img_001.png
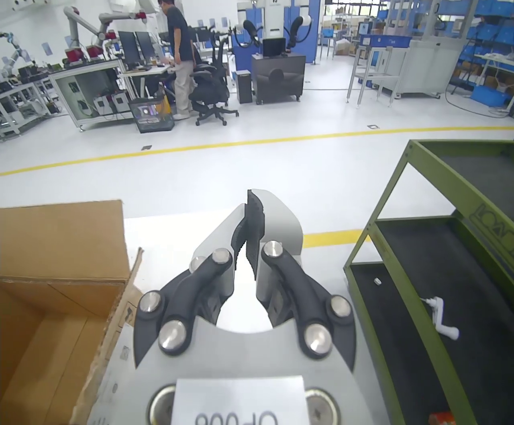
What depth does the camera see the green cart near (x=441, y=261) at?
Looks like 0.61 meters.
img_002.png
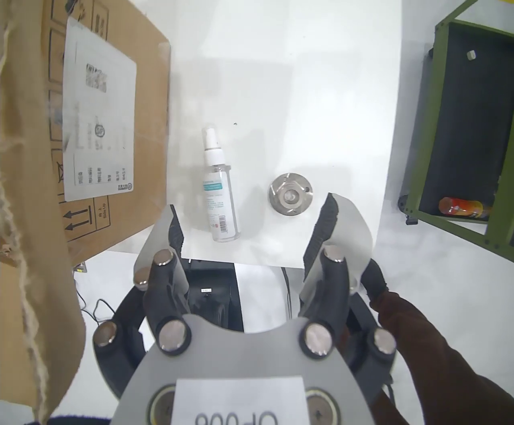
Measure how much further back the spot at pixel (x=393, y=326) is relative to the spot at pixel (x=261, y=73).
Something like 0.40 meters.
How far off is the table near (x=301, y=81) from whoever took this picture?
Roughly 0.22 meters.
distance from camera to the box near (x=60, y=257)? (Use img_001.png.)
The camera is 0.28 meters from the box near (x=60, y=257).
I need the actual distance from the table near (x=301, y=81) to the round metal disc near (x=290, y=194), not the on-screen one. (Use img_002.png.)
~0.14 meters
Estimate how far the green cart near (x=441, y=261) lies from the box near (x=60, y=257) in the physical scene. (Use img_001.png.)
Close to 0.99 meters.
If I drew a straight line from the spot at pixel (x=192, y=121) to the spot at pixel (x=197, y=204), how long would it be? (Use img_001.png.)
Around 1.93 meters.
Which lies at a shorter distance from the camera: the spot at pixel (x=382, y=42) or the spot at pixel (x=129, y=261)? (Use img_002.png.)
The spot at pixel (x=382, y=42) sits closer.
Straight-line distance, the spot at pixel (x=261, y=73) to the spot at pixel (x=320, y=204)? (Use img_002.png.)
My estimate is 0.18 meters.
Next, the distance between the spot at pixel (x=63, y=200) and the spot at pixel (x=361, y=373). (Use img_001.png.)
Roughly 2.56 meters in a straight line.
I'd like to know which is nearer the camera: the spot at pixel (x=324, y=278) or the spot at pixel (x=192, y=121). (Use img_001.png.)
It's the spot at pixel (x=324, y=278).
